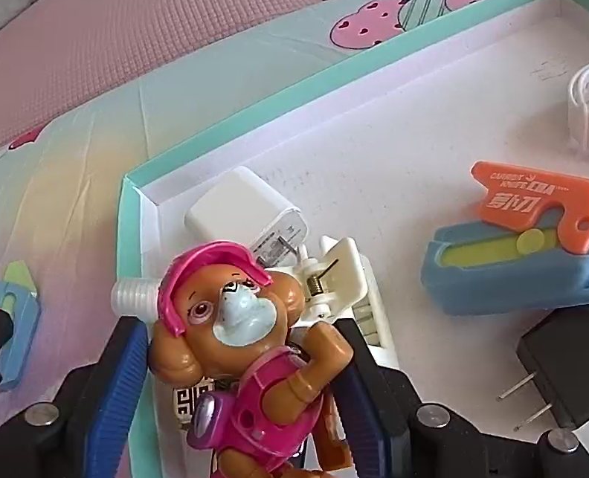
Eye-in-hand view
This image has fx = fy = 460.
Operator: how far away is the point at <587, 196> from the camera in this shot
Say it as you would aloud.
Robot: One hundred twenty-two millimetres
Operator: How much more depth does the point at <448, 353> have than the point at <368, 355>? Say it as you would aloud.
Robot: Sixty-three millimetres
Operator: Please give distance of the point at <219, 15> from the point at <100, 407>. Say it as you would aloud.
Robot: Three hundred ninety-eight millimetres
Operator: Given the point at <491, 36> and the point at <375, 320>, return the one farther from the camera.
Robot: The point at <491, 36>
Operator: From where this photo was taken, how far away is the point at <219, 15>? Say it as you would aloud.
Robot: Three hundred ninety-one millimetres
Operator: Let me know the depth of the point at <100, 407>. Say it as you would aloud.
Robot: Seventy-seven millimetres
